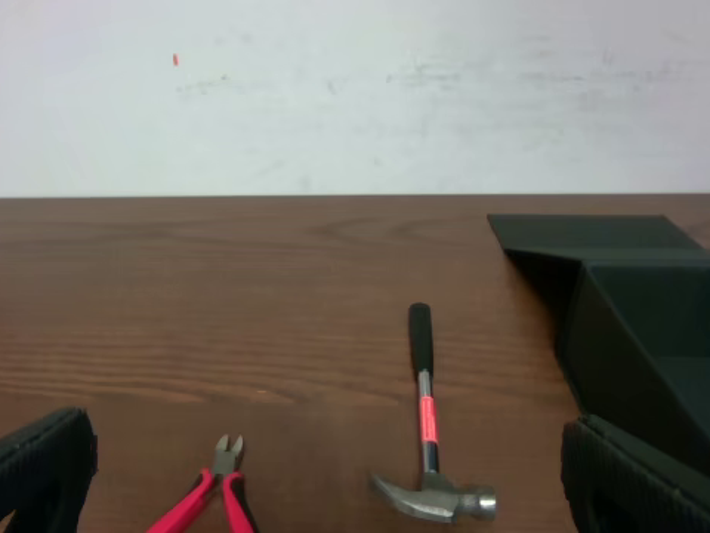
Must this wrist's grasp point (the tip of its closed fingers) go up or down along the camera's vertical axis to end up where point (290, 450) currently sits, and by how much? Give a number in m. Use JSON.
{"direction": "down", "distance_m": 0.077}

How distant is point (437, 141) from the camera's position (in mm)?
565

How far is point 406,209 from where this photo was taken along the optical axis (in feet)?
1.89

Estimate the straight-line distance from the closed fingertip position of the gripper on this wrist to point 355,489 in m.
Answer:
0.19

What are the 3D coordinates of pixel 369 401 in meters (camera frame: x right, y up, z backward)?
(0.009, -0.090, -0.319)

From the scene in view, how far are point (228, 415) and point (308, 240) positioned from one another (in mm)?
241

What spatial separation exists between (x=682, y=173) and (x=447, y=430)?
0.48 meters

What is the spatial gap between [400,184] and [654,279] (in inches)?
12.98

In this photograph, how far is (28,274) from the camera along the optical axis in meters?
0.46

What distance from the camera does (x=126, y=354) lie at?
14.14 inches

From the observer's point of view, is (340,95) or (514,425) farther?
(340,95)

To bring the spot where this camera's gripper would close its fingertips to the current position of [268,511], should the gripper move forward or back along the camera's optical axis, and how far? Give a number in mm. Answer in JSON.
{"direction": "forward", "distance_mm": 158}

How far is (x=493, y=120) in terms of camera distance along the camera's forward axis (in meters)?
0.55

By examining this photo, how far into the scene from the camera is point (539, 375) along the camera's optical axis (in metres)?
0.34

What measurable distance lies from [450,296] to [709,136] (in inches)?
15.06

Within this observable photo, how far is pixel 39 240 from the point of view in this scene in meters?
0.52

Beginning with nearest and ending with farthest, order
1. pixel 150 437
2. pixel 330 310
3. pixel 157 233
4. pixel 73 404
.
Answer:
pixel 150 437, pixel 73 404, pixel 330 310, pixel 157 233

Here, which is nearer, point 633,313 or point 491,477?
point 491,477

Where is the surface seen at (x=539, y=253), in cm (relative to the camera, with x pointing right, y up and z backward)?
(17.0, 1.2, -45.4)

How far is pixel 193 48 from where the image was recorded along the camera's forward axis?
0.52m

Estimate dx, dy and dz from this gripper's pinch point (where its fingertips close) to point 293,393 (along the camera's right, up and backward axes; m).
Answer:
(-0.036, -0.052, -0.231)

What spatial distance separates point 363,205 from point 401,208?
0.05m

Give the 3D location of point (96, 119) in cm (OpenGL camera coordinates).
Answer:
(-31.1, 17.7, -55.9)

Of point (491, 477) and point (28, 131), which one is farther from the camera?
point (28, 131)

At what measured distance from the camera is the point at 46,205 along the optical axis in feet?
1.98

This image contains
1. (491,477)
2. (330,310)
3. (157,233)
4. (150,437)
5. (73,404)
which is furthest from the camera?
(157,233)

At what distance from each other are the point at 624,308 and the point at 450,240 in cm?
20.7
